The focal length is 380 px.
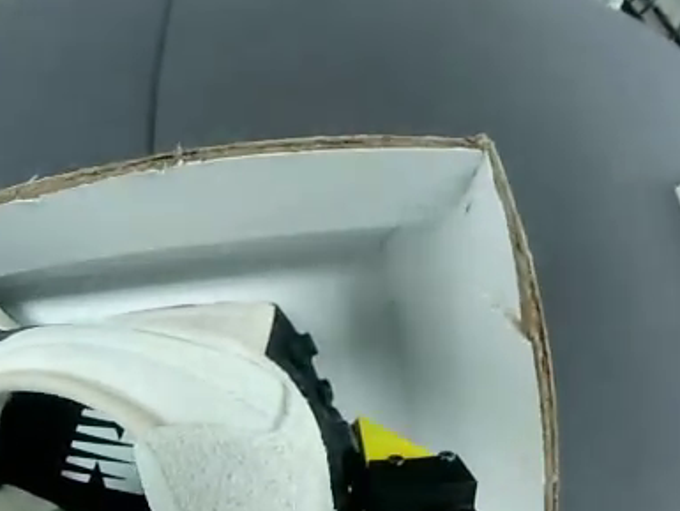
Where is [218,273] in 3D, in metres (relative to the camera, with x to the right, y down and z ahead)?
(-0.058, 0.008, 0.171)

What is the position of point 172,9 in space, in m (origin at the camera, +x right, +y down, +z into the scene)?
(-0.125, -0.191, 0.219)

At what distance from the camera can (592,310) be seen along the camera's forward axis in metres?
0.212

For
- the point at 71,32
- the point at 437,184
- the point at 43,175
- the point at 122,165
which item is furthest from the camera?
the point at 71,32

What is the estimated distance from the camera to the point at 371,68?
22.8 cm

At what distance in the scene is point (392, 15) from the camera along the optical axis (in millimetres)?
250

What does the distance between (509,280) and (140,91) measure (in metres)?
0.229

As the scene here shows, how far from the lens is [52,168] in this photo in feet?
0.570

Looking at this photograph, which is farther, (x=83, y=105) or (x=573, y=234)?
(x=573, y=234)

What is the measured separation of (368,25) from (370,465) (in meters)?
0.275

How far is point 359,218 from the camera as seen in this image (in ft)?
0.407

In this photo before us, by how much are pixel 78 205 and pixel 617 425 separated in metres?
0.324

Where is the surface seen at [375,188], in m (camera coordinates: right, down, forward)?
(0.010, -0.020, 0.108)

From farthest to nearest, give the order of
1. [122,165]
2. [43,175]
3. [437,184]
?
1. [43,175]
2. [437,184]
3. [122,165]

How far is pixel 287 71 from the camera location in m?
0.216

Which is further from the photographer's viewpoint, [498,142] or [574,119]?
[574,119]

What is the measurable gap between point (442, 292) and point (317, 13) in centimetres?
22.8

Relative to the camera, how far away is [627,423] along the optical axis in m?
0.196

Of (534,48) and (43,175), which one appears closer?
(43,175)

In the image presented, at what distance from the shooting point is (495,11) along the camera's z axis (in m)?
0.282

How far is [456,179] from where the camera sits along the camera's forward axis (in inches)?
4.23

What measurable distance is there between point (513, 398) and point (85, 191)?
0.419ft

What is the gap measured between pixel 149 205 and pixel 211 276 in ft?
0.267
